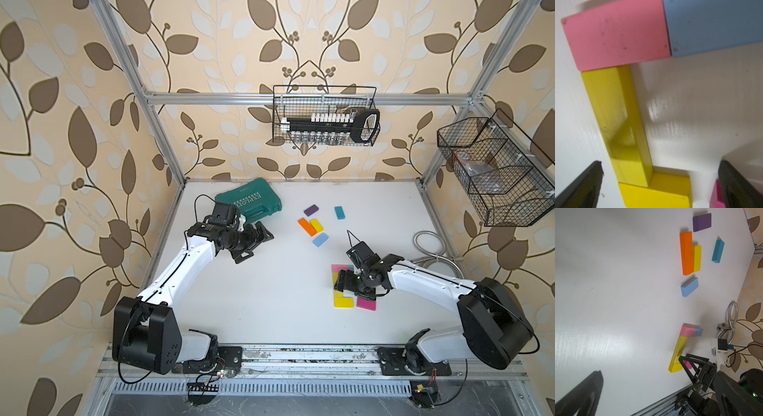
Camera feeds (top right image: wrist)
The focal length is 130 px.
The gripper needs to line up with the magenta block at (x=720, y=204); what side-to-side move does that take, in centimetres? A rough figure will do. Estimate: 4 centimetres right.
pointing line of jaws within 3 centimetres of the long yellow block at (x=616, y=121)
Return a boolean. false
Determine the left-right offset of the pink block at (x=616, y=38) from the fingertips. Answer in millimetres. Roughly 22 millimetres left.
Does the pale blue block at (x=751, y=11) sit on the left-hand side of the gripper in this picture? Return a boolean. false
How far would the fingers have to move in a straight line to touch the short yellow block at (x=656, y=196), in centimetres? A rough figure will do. About 3 centimetres from the short yellow block at (x=656, y=196).
